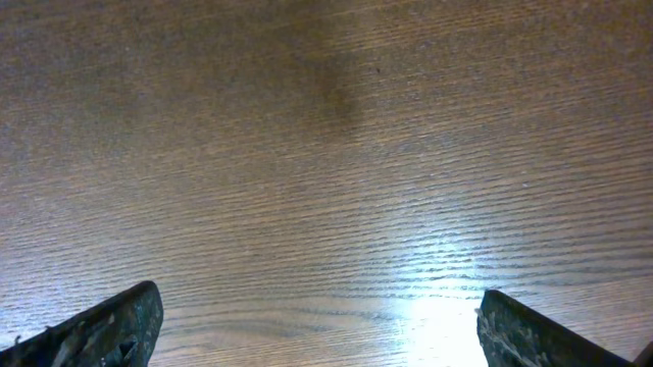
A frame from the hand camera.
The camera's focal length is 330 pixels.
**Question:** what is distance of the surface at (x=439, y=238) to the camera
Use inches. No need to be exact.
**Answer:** about 6 inches

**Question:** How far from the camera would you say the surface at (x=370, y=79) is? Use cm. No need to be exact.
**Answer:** about 15 centimeters

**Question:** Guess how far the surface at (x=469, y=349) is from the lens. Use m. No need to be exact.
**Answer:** about 0.18 meters

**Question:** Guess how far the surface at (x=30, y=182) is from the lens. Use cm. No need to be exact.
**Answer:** about 16 centimeters

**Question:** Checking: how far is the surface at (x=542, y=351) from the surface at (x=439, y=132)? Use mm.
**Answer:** about 103 millimeters

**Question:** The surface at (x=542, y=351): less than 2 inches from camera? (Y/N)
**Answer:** N

